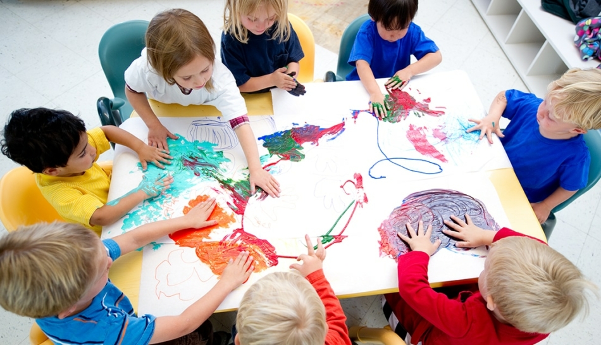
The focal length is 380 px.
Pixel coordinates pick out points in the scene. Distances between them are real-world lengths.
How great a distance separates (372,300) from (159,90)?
132cm

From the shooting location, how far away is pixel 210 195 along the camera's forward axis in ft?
4.18

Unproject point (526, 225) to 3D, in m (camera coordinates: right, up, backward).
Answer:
(0.75, -0.18, -1.27)

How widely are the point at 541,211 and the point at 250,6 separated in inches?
53.6

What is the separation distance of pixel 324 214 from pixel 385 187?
0.24 meters

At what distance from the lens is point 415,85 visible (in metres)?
1.64

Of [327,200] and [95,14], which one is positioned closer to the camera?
[327,200]

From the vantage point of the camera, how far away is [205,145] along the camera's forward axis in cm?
141

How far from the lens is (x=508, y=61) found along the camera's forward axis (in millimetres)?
2893

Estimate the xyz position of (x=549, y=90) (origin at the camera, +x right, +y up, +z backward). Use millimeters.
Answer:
(897, 294, -1373)

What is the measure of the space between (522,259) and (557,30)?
7.12 ft

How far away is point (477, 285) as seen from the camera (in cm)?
128

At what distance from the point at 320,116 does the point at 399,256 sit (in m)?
0.62

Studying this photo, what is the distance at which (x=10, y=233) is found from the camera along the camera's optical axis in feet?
2.85

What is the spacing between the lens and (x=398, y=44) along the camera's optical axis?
1747 millimetres

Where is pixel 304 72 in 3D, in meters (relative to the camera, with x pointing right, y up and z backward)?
(0.02, 0.50, -1.90)

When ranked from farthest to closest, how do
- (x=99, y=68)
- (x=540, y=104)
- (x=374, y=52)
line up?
(x=99, y=68) → (x=374, y=52) → (x=540, y=104)

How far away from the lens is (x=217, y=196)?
1271 millimetres

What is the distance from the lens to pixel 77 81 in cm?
254

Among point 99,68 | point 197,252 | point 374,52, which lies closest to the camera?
point 197,252

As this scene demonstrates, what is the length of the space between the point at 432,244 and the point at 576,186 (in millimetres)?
674

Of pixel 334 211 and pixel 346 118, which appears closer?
pixel 334 211

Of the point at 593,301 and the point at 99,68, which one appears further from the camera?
the point at 99,68
